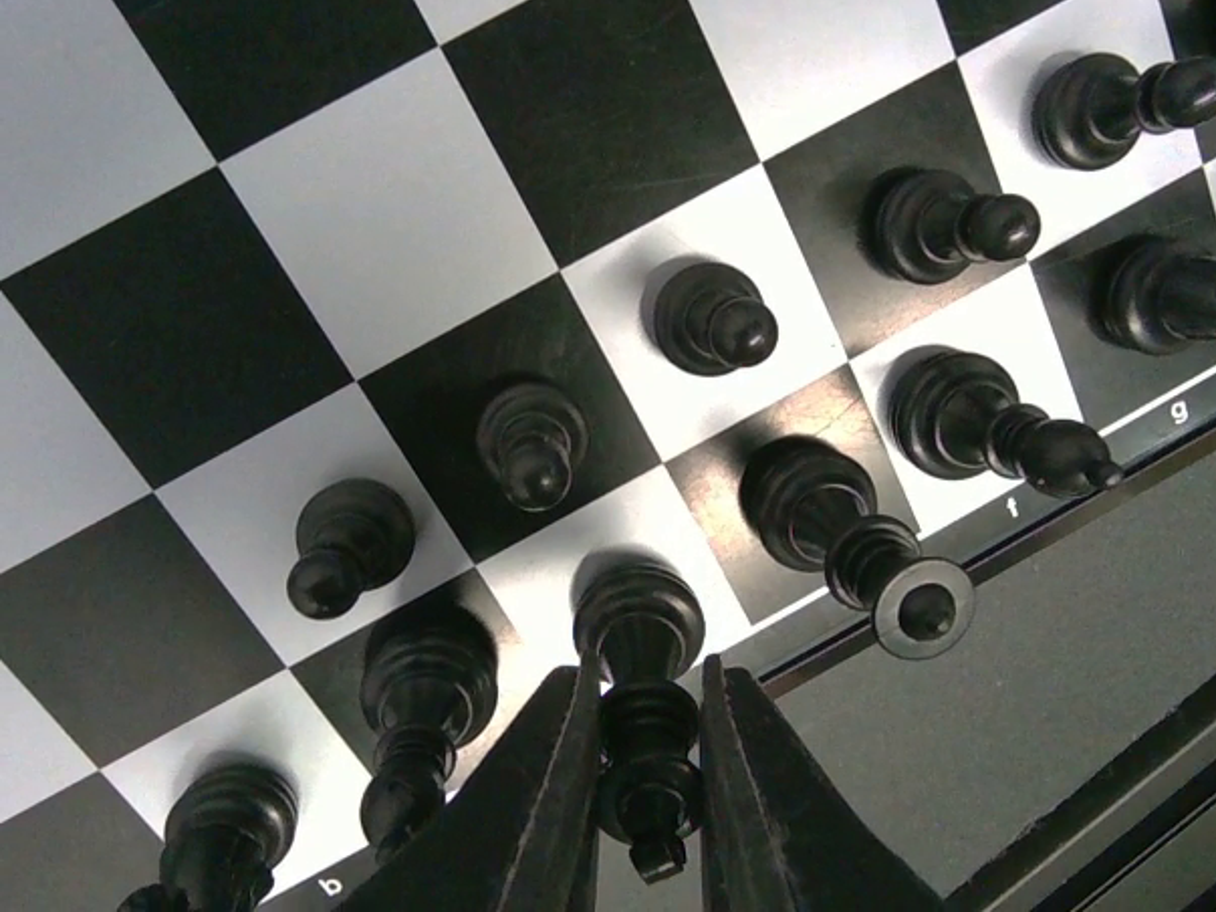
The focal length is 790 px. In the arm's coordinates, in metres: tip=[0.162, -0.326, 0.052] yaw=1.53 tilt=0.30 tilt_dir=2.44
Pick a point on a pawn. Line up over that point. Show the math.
Pawn: at (1096, 105)
Where the gripper would land: (653, 706)
Offset right in the picture ≈ 0.063 m
Offset up in the picture ≈ 0.075 m
Picture right, in the arm's axes = (cos(yaw), sin(yaw)) = (cos(1.53), sin(1.53)) = (0.041, 0.999)
Picture up, in the arm's axes = (-sin(yaw), cos(yaw)) = (-0.999, 0.041)
Move = offset right · picture right + offset up · picture up = 0.063 · (0.041, 0.999) + 0.075 · (-0.999, 0.041) = (-0.072, 0.066) m
Goal = tip + move = (0.162, -0.326) + (-0.072, 0.066) = (0.090, -0.260) m
Distance to move = √((-0.072)² + 0.066²) = 0.098 m
Lined up to begin with (within 0.02 m)? 0.098 ≥ 0.02, so no
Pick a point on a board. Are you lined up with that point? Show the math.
Board: at (333, 186)
Where the gripper would land: (653, 706)
Offset right in the picture ≈ -0.038 m
Offset up in the picture ≈ 0.063 m
Picture right, in the arm's axes = (cos(yaw), sin(yaw)) = (cos(1.53), sin(1.53)) = (0.041, 0.999)
Picture up, in the arm's axes = (-sin(yaw), cos(yaw)) = (-0.999, 0.041)
Move = offset right · picture right + offset up · picture up = -0.038 · (0.041, 0.999) + 0.063 · (-0.999, 0.041) = (-0.064, -0.035) m
Goal = tip + move = (0.162, -0.326) + (-0.064, -0.035) = (0.098, -0.361) m
Distance to move = √((-0.064)² + (-0.035)²) = 0.073 m
Lined up (within 0.02 m)? 0.073 ≥ 0.02, so no
